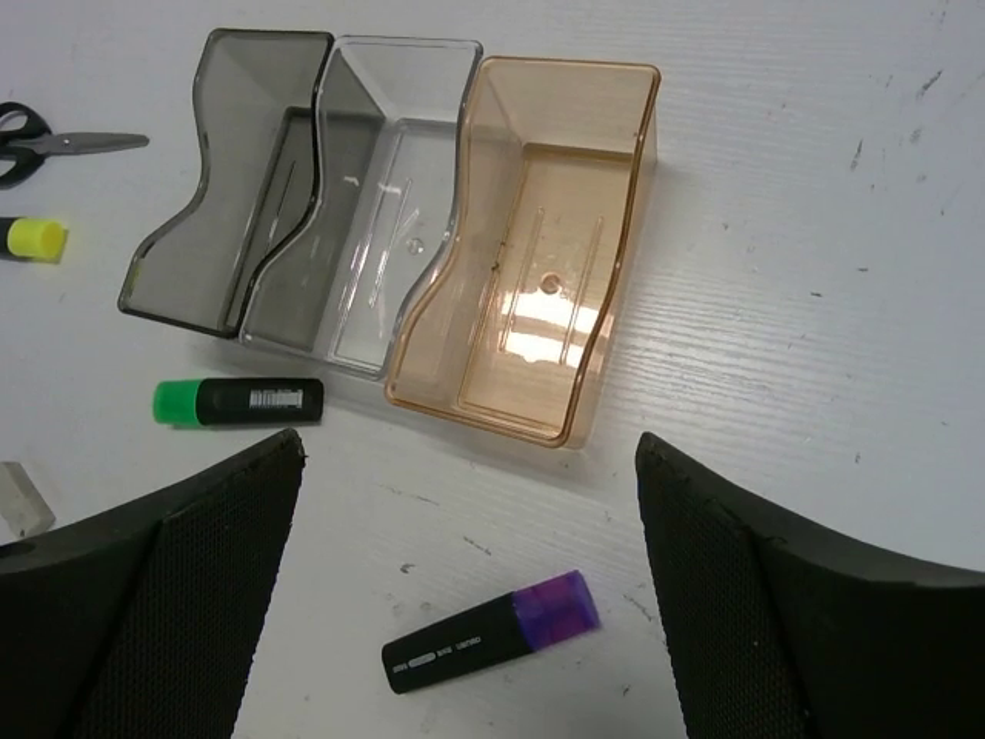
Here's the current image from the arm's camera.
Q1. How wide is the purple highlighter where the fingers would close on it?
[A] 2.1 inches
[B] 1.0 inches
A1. B

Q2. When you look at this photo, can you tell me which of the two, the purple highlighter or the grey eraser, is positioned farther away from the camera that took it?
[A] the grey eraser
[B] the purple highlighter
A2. A

